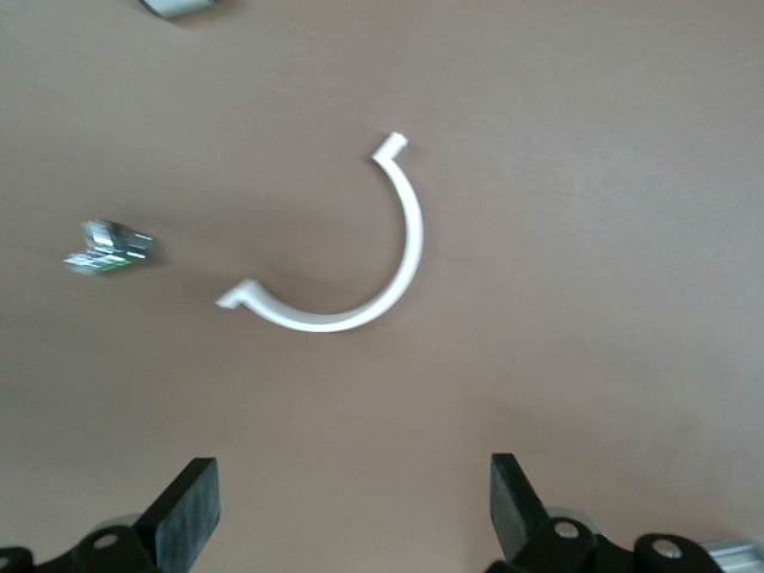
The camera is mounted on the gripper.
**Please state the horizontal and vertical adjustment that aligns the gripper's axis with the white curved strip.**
left: 10.2 centimeters, up: 4.2 centimeters

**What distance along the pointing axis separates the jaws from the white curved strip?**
21.7 centimeters

